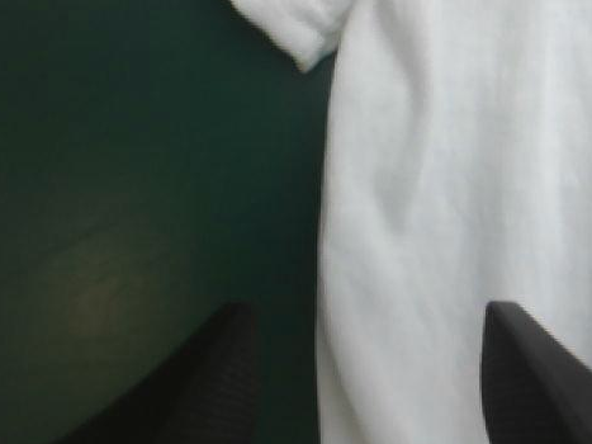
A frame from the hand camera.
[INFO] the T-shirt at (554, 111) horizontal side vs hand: right
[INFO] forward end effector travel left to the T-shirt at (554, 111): 71 mm
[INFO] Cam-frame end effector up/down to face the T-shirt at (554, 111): up
